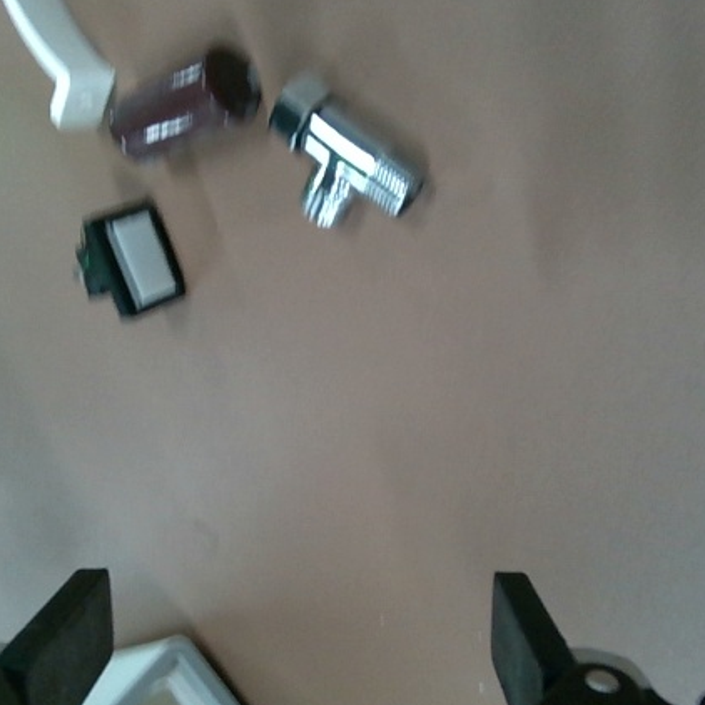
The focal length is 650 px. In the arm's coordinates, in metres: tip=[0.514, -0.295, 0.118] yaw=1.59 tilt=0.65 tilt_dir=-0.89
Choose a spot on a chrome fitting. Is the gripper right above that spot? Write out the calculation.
Chrome fitting: pixel (346, 164)
Where the gripper would land: (473, 396)
Offset right in the image: about -0.045 m
Offset up in the image: about 0.090 m
Image right, in the arm's axes = (cos(yaw), sin(yaw)) = (cos(1.59), sin(1.59)) = (-0.019, 1.000)
Image up, in the arm's axes = (-sin(yaw), cos(yaw)) = (-1.000, -0.019)
Move = offset right * image right + offset up * image up = -0.045 * (-0.019, 1.000) + 0.090 * (-1.000, -0.019) = (-0.089, -0.047) m
Target = tip + move = (0.514, -0.295) + (-0.089, -0.047) = (0.425, -0.342) m
Distance to move = sqrt((-0.089)^2 + (-0.047)^2) = 0.101 m
Lined up (within 0.02 m)? 0.101 >= 0.02, so no
